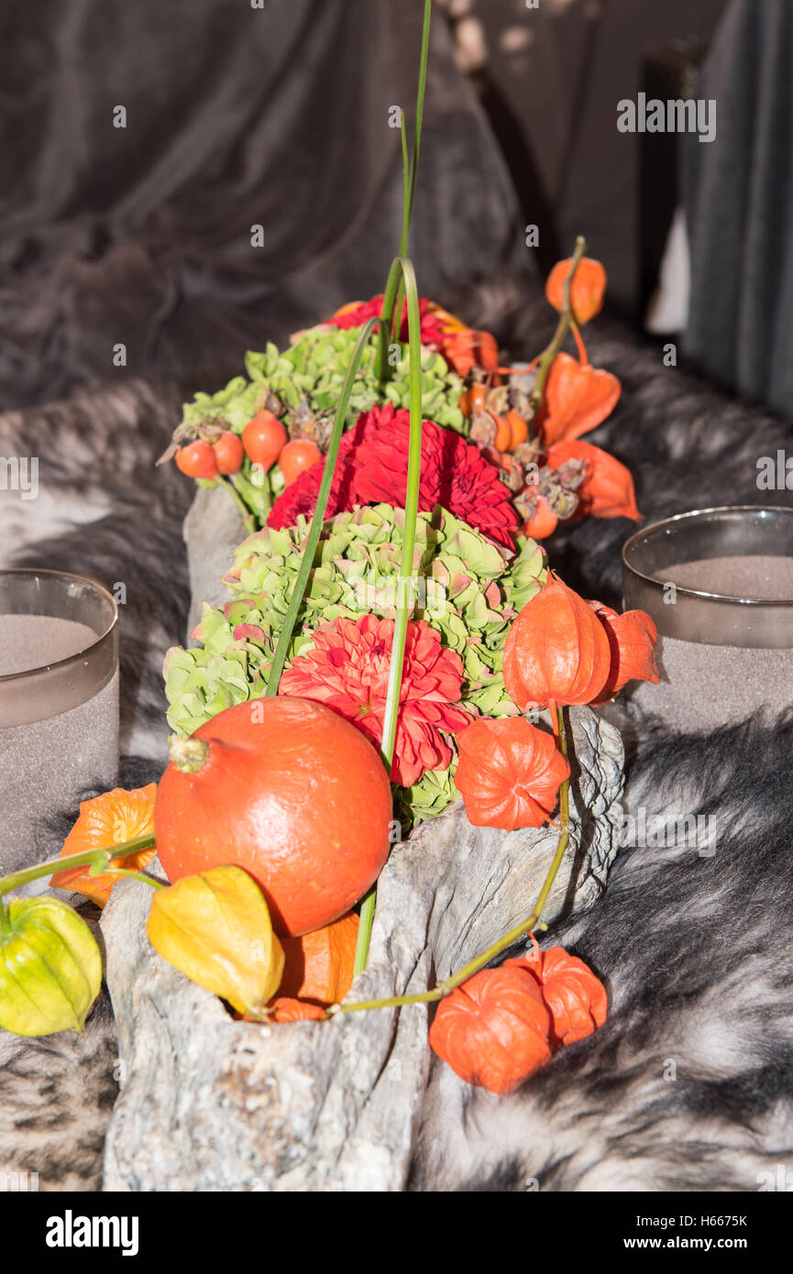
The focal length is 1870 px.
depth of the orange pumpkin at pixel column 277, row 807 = 86.4cm
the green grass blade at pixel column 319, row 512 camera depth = 95.5cm
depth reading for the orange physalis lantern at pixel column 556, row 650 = 94.7cm
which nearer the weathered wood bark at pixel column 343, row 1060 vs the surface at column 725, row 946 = the weathered wood bark at pixel column 343, row 1060
